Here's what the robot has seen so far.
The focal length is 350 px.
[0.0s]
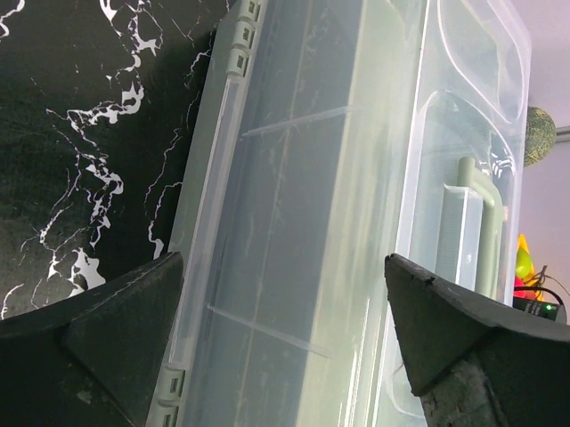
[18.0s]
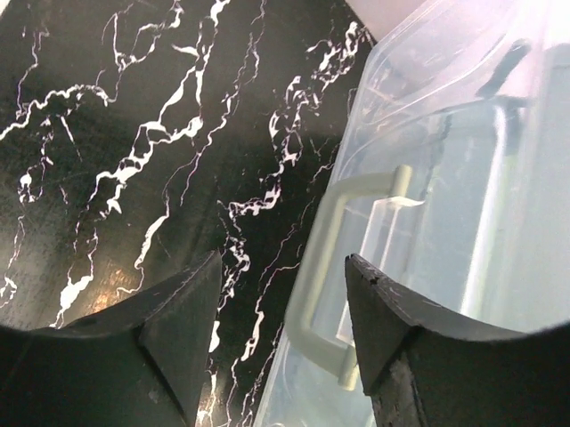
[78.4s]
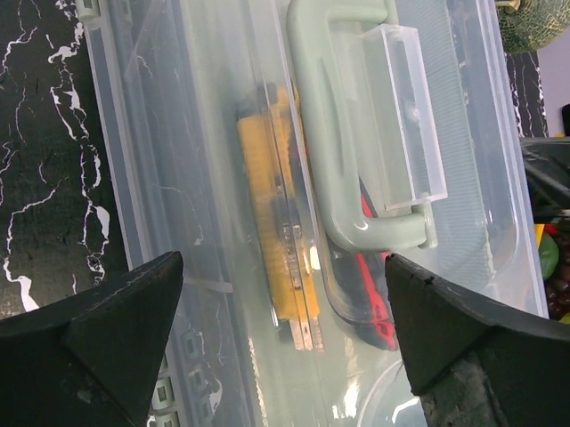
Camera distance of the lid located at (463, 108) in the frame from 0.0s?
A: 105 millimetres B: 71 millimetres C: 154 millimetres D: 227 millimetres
D: 227 millimetres
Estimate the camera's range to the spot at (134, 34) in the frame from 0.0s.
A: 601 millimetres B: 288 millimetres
B: 288 millimetres
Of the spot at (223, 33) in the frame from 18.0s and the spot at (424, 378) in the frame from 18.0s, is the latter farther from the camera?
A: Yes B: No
B: No
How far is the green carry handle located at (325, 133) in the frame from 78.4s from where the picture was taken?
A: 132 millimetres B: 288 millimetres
A: 132 millimetres
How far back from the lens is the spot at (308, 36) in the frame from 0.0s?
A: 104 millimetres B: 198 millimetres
B: 198 millimetres
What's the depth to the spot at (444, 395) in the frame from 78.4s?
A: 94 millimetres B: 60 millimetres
A: 94 millimetres
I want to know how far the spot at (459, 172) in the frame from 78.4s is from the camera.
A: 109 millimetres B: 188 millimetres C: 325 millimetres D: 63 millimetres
B: 188 millimetres
